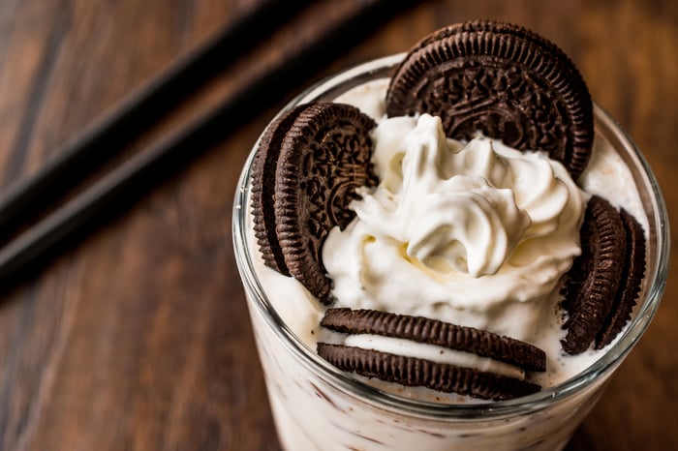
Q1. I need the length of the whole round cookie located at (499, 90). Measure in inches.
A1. 1.7 inches

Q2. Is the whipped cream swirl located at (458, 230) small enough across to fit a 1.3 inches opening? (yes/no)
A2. no

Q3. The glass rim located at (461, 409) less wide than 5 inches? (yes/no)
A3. yes

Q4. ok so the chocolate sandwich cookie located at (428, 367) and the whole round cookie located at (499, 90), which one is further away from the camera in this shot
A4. the whole round cookie

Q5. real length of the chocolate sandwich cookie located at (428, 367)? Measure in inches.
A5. 1.7 inches

